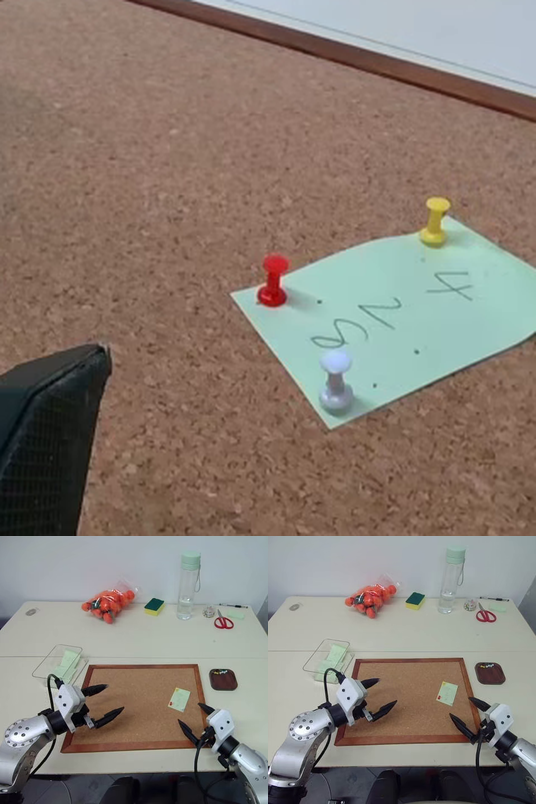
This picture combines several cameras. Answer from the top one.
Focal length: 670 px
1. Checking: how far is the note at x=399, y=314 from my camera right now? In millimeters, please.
about 171 mm
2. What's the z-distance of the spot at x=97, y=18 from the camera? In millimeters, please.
about 347 mm
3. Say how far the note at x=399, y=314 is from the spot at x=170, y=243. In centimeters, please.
about 6.9 cm
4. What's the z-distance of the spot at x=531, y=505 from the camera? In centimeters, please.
about 12.9 cm
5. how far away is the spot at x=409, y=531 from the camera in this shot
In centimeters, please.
about 12.4 cm
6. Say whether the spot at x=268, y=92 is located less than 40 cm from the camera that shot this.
yes
